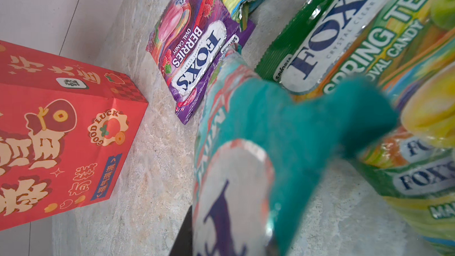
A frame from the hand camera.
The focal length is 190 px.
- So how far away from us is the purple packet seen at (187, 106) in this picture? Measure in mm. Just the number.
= 241
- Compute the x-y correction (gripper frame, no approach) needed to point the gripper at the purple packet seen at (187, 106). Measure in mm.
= 46 left; 24 down
